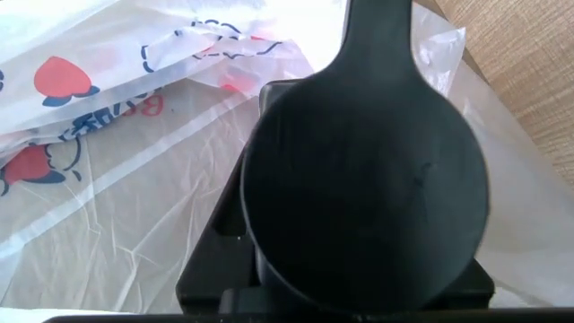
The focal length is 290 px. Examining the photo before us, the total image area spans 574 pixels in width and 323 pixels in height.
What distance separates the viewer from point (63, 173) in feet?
0.621

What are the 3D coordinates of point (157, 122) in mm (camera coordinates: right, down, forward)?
(-91, -27, 205)

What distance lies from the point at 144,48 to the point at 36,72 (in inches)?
2.15

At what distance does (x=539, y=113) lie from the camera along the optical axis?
0.731ft

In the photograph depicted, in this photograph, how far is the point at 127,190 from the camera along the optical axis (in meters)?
0.192

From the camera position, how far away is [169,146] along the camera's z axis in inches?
7.98

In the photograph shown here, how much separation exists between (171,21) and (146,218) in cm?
12.0

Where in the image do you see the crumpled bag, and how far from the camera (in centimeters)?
(116, 179), 19.3 centimeters

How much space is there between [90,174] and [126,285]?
0.076m

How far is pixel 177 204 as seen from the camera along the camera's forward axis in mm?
192

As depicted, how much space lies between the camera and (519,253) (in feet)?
0.704

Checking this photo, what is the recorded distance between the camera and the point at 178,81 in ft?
0.689

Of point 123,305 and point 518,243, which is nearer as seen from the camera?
point 123,305

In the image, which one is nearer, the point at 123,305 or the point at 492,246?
the point at 123,305

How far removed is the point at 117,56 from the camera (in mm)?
159

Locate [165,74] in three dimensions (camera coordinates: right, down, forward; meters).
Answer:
(-0.076, -0.054, 0.183)

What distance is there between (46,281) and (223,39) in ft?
0.584
